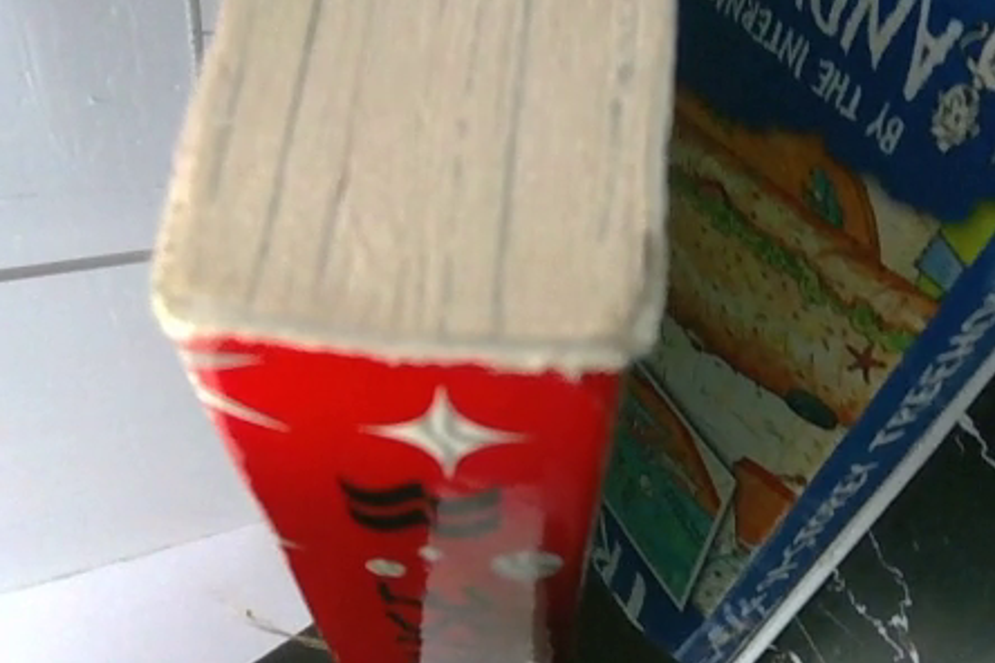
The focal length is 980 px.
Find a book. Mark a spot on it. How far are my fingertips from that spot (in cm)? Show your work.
Where the fingertips would meet: at (479, 569), depth ≈ 14.9 cm
Book: at (413, 258), depth ≈ 5.0 cm
Ahead = object depth - fingertip depth = 5.0 - 14.9 = -9.9 cm
Right of the fingertips ≈ 0.2 cm
Down from the fingertips ≈ -2.8 cm
Total distance = √(ahead² + right² + down²) = √((-9.9)² + 0.2² + (-2.8)²) = 10.3 cm
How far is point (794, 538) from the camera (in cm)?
16.6
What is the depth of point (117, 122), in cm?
47.1
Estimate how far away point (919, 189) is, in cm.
11.5
